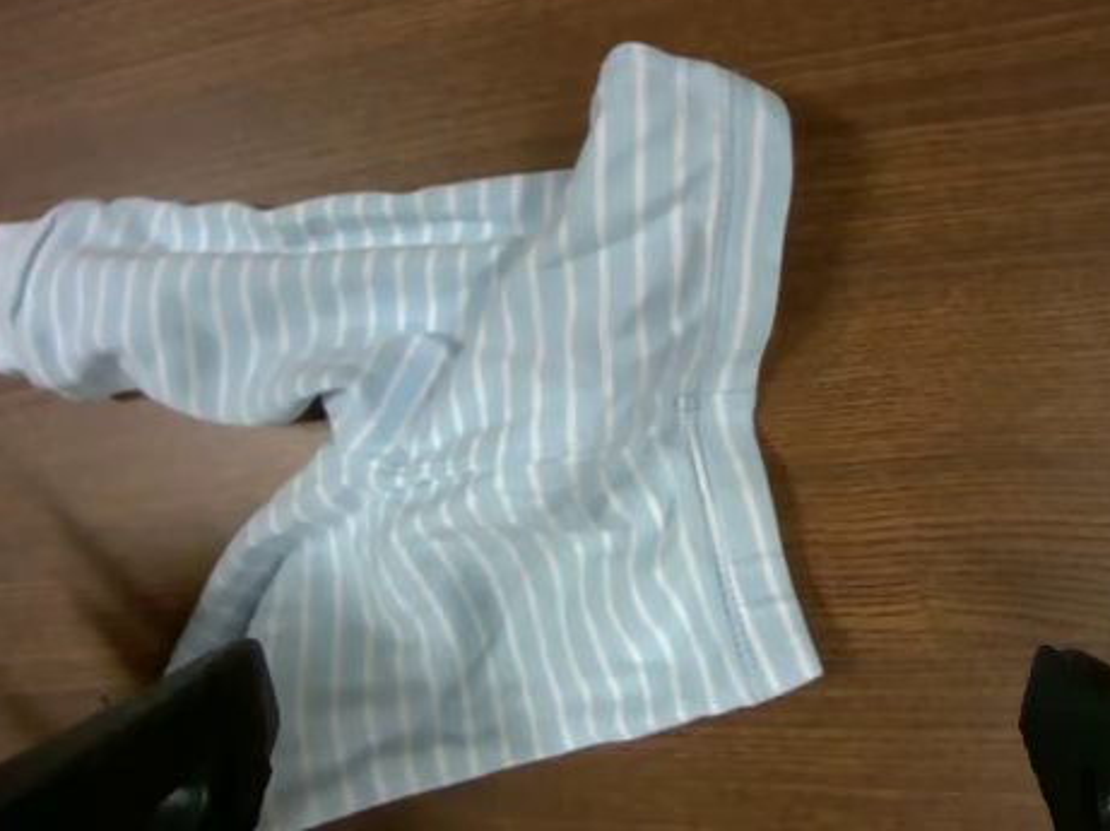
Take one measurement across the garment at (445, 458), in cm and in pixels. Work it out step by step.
Real span ≈ 18.9 cm
Edges: (370, 192), (530, 761)
Span in pixels = √((530 − 370)² + (761 − 192)²) = 591 px
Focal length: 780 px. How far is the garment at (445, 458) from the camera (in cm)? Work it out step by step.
Depth = focal length × real span / span in pixels = 780 × 18.9 / 591 = 24.9 cm
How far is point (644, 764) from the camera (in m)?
0.236
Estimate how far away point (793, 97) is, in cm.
23.0
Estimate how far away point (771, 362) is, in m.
0.230
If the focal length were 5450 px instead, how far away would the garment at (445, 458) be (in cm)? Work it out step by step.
Depth = focal length × real span / span in pixels = 5450 × 18.9 / 591 = 174.3 cm
